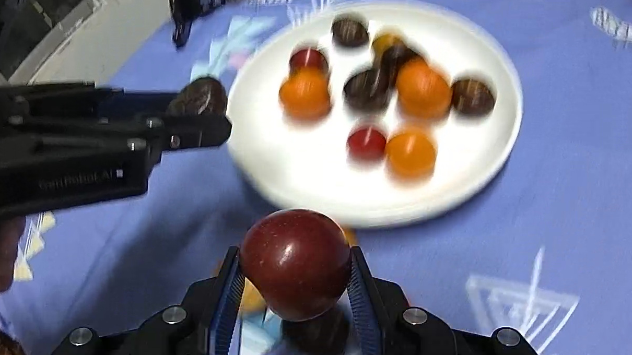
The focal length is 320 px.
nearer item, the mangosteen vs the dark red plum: the dark red plum
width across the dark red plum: 3 cm
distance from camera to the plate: 18 cm
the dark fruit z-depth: 17 cm
